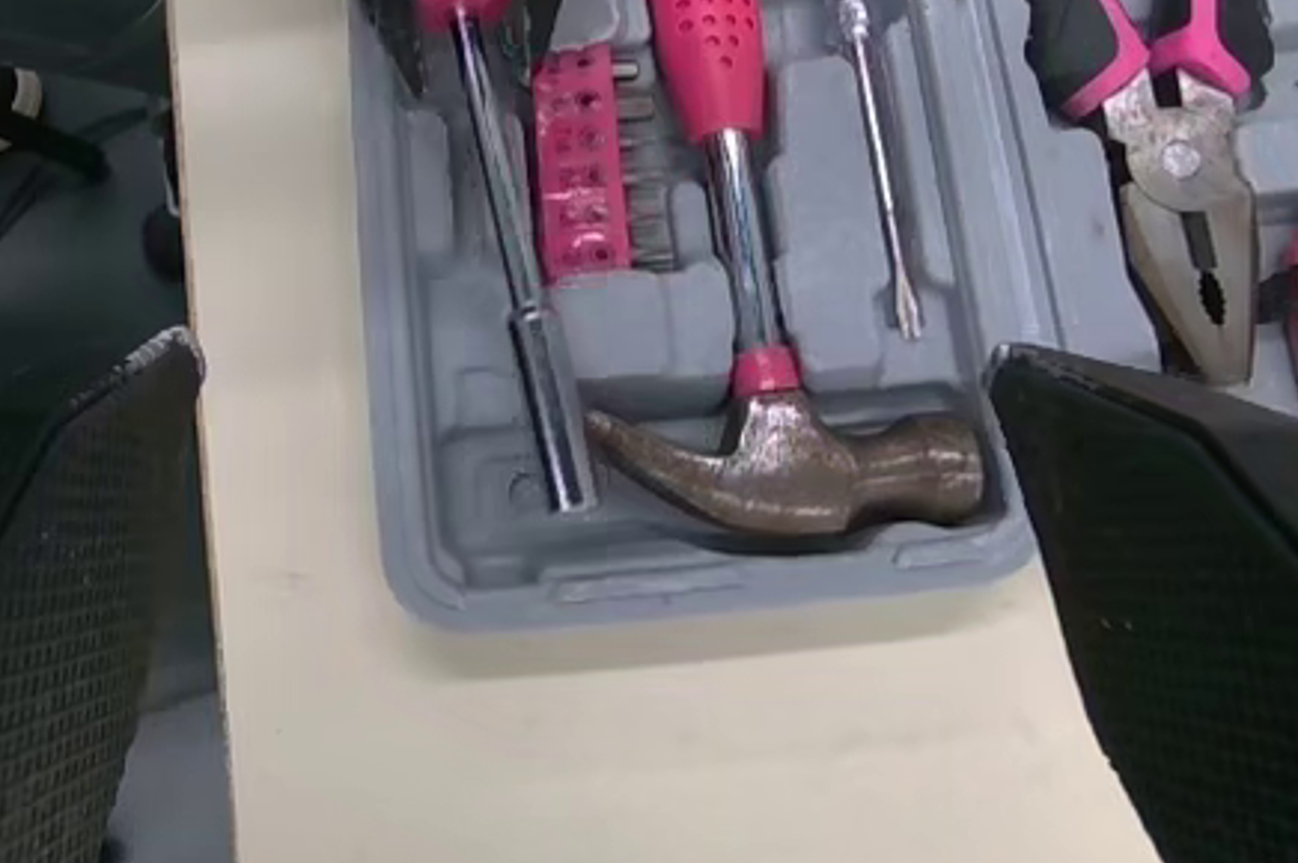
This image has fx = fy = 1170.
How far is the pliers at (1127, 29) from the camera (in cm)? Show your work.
Actual size ≈ 4.9 cm
Edges: (1029, 47), (1263, 5)
Apparent size = √((1263 - 1029)² + (47 - 5)²) = 238 px
Depth = focal length × actual size / apparent size = 1170 × 4.9 / 238 = 24.1 cm
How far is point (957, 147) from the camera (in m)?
0.22
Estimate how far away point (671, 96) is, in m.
0.23
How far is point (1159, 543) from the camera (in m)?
0.08
